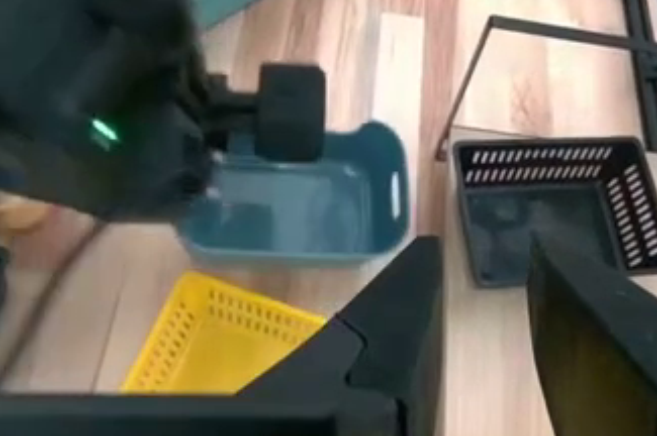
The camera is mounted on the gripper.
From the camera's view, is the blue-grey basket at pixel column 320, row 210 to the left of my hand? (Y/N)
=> Y
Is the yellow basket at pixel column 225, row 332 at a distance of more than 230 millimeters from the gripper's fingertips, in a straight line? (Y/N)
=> Y
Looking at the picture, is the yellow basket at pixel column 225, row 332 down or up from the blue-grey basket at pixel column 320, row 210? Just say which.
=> down
